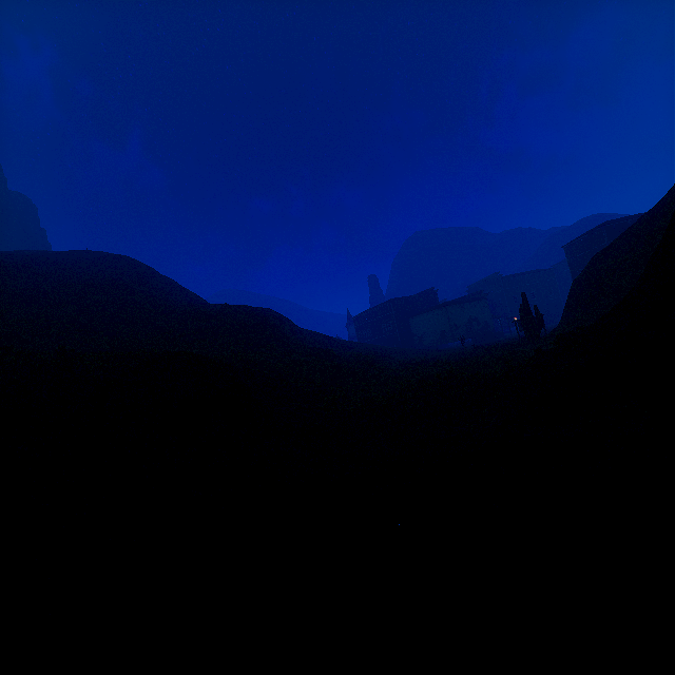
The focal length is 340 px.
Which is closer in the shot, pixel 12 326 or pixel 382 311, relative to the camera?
pixel 12 326

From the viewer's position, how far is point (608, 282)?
2073 centimetres

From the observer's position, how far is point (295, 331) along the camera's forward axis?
40656mm

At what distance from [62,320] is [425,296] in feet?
195

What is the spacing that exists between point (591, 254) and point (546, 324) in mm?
28984

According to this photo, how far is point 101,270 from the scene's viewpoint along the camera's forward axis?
36.5 meters

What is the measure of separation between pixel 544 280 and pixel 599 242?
99.7 ft

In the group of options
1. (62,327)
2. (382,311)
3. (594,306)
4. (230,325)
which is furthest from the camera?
(382,311)

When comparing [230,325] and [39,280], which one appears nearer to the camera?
[230,325]

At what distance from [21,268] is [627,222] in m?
66.7

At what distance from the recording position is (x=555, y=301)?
230 feet

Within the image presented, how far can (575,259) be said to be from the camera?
4709 centimetres

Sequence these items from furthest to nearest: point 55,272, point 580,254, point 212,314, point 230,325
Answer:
point 580,254
point 55,272
point 212,314
point 230,325

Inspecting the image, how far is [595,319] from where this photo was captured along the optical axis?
19.3 metres

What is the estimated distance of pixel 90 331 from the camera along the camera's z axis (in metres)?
23.5

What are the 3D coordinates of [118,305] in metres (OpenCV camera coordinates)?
(-18.58, -2.73, 28.66)

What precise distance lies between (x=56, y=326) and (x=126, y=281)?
15.3 m

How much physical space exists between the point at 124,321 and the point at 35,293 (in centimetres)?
794

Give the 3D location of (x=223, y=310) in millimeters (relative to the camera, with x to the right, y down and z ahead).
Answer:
(-11316, -2660, 33375)

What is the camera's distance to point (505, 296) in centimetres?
6925

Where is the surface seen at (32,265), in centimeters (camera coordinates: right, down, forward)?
(-3135, -742, 3466)

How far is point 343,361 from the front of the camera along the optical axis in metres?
29.4

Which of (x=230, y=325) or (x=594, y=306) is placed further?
(x=230, y=325)
